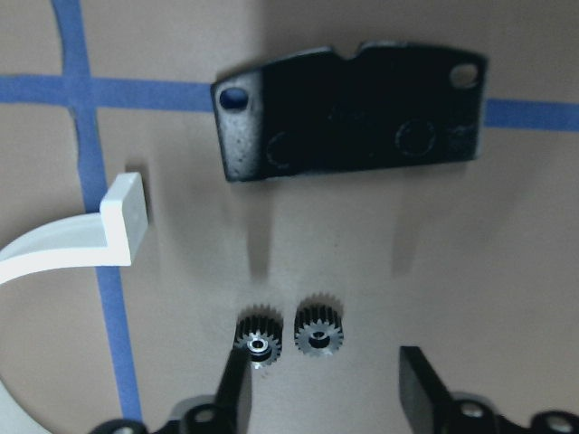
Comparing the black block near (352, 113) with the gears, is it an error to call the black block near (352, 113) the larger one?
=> no
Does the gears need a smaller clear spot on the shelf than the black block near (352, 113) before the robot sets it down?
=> yes
